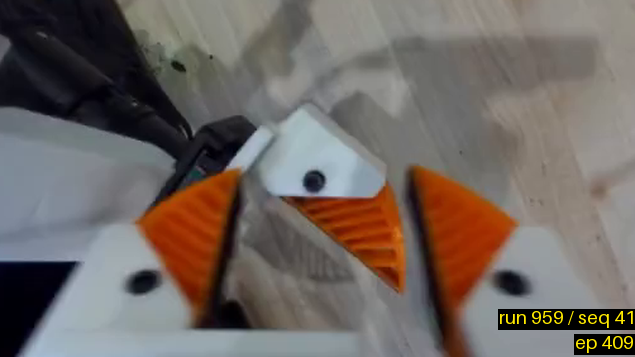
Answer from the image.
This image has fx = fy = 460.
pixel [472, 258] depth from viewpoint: 12.3 centimetres
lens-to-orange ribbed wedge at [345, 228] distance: 22.0 centimetres
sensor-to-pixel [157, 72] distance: 40.2 centimetres
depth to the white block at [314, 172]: 20.8 centimetres
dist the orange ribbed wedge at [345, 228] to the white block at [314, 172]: 3.3 centimetres
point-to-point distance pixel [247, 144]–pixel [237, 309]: 29.2 centimetres
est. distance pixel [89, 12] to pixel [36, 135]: 28.5 centimetres
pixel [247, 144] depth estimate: 19.6 centimetres
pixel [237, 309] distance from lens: 44.7 centimetres
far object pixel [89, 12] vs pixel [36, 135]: pixel [89, 12]
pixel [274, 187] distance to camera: 21.1 centimetres
